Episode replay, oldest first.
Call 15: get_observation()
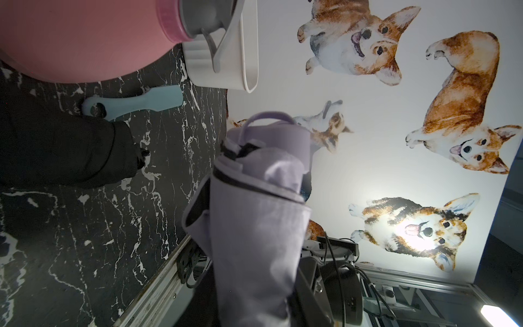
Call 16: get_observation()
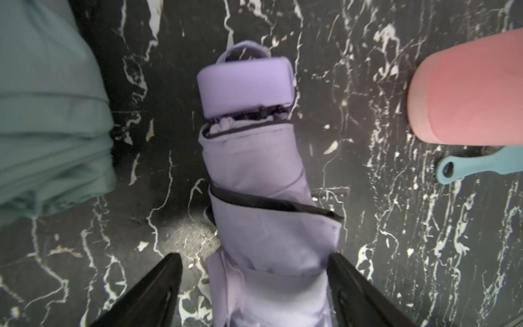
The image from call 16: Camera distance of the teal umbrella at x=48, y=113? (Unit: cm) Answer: 5.4 cm.
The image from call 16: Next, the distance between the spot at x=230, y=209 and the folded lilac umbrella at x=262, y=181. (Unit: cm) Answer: Looks like 2.0 cm.
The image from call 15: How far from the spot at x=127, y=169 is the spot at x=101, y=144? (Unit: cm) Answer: It comes to 3.6 cm.
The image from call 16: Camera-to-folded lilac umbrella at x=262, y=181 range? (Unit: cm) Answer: Its depth is about 8.7 cm.
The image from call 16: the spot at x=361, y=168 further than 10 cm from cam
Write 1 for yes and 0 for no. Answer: 1
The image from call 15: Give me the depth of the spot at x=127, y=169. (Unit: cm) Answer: Approximately 20.1 cm.
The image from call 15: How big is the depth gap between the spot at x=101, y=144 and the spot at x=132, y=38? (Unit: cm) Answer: Depth difference is 4.2 cm.
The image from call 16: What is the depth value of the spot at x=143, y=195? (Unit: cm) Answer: The camera is 10.9 cm from the spot at x=143, y=195.
